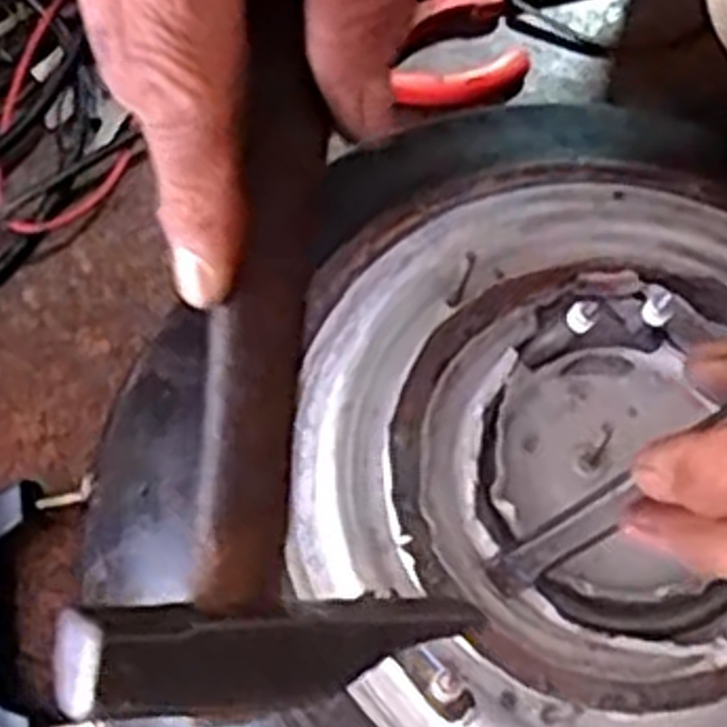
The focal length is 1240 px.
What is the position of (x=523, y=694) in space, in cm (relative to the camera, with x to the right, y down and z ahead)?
(4.5, 9.4, 35.8)

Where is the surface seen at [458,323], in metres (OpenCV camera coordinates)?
(0.030, -0.013, 0.391)

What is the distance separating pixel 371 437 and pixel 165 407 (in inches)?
3.11

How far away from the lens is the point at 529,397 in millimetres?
386

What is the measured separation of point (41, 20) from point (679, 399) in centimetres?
34.6

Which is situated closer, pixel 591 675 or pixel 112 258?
pixel 591 675

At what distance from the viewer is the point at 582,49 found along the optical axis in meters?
0.597

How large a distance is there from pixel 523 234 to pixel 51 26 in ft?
0.914

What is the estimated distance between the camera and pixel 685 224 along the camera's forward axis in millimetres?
413

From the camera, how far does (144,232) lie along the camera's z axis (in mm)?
558

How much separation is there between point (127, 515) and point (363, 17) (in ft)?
0.718

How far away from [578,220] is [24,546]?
261 mm

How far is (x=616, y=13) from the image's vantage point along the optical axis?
0.600 metres

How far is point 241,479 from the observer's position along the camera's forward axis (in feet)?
0.858

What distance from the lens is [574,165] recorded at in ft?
1.396

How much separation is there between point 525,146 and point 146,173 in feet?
0.669

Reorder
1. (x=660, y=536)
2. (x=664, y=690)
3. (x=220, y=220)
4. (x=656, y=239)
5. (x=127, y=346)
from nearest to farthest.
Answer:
(x=220, y=220) → (x=660, y=536) → (x=664, y=690) → (x=656, y=239) → (x=127, y=346)

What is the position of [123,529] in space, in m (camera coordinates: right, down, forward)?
(-0.081, 0.056, 0.418)

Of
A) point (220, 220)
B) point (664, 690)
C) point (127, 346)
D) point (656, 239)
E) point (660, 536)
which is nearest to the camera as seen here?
point (220, 220)

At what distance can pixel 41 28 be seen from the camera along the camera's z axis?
1.847ft

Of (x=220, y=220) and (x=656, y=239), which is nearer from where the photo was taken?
(x=220, y=220)

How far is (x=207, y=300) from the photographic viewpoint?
25.8 centimetres
